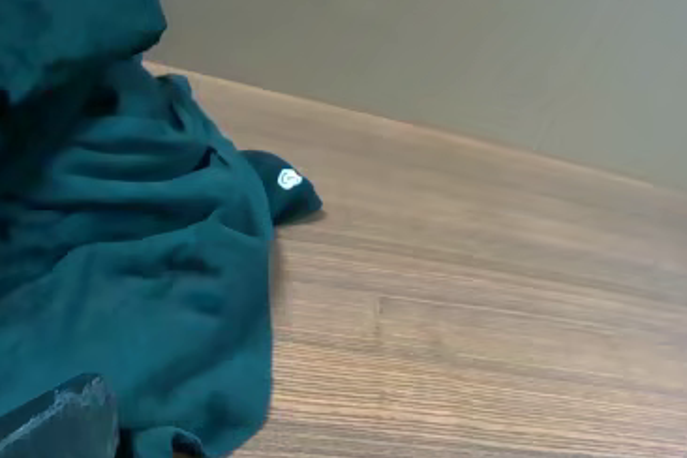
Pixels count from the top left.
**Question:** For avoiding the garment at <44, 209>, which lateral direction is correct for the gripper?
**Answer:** right

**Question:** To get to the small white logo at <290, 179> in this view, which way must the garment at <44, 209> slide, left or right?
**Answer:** right

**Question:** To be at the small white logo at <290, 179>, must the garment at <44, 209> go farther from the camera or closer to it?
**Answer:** farther

